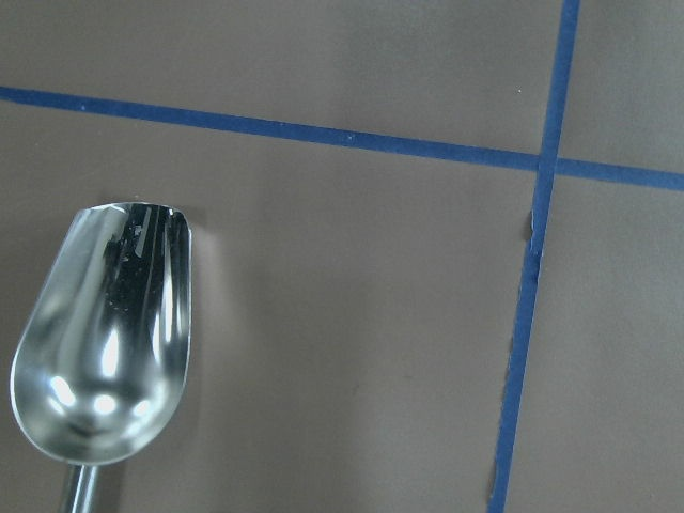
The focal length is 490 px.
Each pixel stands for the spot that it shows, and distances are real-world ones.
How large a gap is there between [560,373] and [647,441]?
6.6 centimetres

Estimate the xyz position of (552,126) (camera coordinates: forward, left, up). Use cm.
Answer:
(29.9, -12.6, 7.8)

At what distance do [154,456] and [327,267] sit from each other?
0.534ft

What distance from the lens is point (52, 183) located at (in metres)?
0.316

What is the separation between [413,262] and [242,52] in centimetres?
16.9

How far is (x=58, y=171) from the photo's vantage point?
316 millimetres

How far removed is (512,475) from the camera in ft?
0.982

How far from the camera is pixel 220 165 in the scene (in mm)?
310

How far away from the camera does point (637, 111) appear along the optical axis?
0.973 ft

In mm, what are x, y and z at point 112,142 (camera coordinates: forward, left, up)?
(314, 146, 71)

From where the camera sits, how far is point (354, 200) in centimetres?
30.5

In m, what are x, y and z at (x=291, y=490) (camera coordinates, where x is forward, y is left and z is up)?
(0.307, 0.032, -0.146)

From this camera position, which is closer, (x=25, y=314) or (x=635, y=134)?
(x=635, y=134)

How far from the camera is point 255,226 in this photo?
309 mm

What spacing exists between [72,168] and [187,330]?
129 mm

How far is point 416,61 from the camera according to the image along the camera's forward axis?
0.997 ft

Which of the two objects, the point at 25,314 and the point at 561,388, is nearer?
the point at 561,388

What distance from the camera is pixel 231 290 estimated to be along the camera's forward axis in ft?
1.016

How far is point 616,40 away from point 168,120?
0.916ft

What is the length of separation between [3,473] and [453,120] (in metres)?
0.365

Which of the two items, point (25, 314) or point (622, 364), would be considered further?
point (25, 314)
